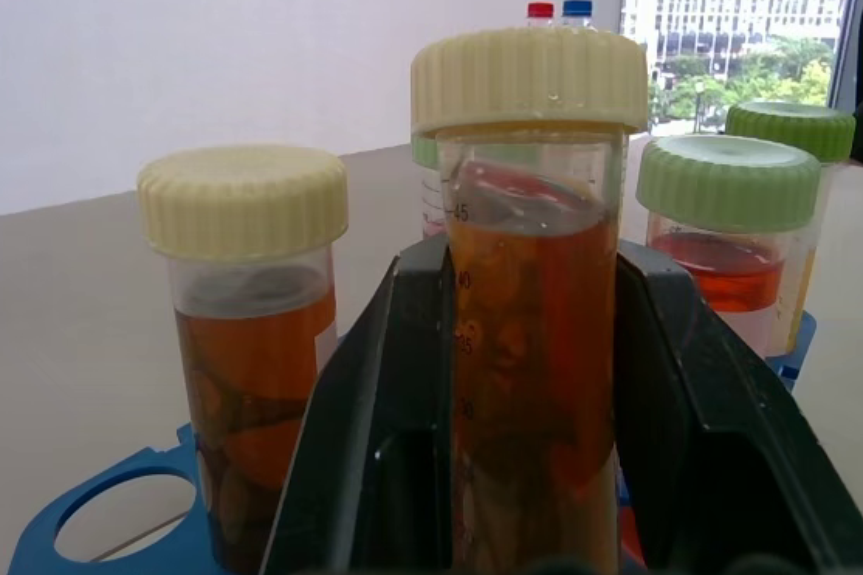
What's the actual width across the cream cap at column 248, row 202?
Approximately 0.040 metres
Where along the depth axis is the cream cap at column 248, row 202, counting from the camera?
Approximately 0.112 metres
